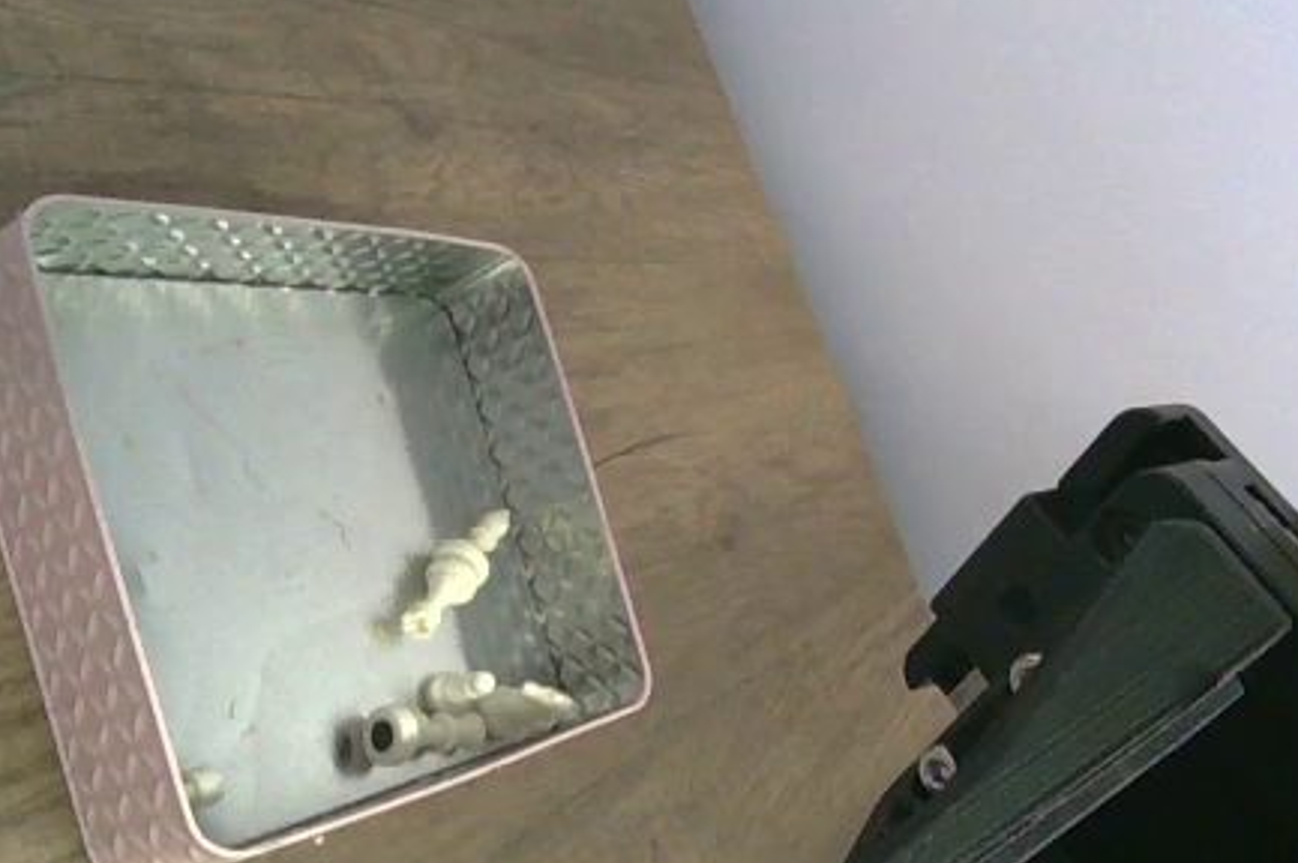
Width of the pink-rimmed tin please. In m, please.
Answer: 0.180 metres
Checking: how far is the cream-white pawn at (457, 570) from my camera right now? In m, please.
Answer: 0.395 metres
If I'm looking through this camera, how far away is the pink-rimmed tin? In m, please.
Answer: 0.362 metres
